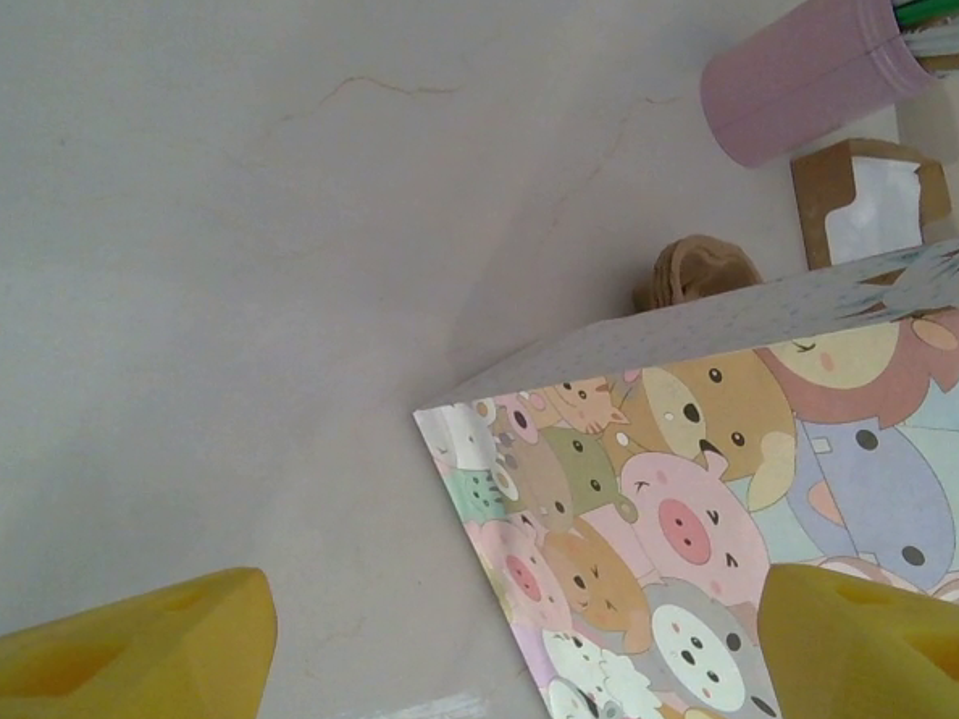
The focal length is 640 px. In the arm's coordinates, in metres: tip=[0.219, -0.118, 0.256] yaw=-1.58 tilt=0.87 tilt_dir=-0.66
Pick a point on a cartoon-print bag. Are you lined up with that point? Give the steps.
Cartoon-print bag: at (822, 417)
Going straight down, the gripper lands at: (206, 528)
Error right in the picture ≈ 0.116 m
Error up in the picture ≈ 0.035 m
Picture right, in the arm's axes = (cos(yaw), sin(yaw)) = (cos(-1.58), sin(-1.58)) = (-0.009, -1.000)
Picture up, in the arm's axes = (-sin(yaw), cos(yaw)) = (1.000, -0.009)
Move = error right * picture right + error up * picture up = 0.116 * (-0.009, -1.000) + 0.035 * (1.000, -0.009) = (0.034, -0.116) m
Goal = tip + move = (0.219, -0.118) + (0.034, -0.116) = (0.253, -0.234) m
Distance to move = sqrt(0.034^2 + (-0.116)^2) = 0.121 m
Lined up (within 0.02 m)? 0.121 >= 0.02, so no
